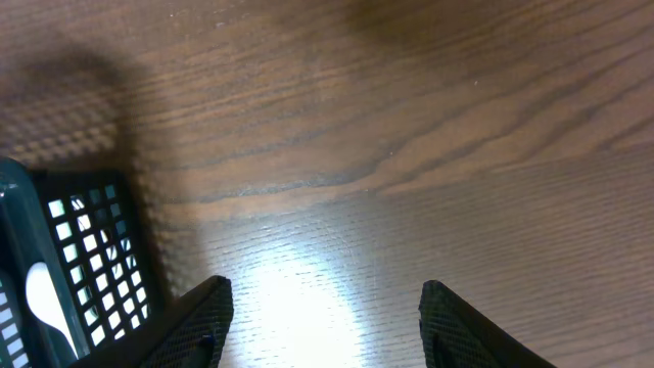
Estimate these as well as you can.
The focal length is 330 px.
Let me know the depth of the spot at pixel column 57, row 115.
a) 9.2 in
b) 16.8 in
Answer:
a
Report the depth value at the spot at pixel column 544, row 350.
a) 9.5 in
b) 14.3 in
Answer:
a
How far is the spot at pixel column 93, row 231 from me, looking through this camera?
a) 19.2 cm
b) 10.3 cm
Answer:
a
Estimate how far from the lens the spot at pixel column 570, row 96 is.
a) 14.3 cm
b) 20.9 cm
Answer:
b
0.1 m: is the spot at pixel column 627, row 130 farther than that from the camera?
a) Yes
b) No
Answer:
a
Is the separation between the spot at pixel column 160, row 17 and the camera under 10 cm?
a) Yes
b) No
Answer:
b
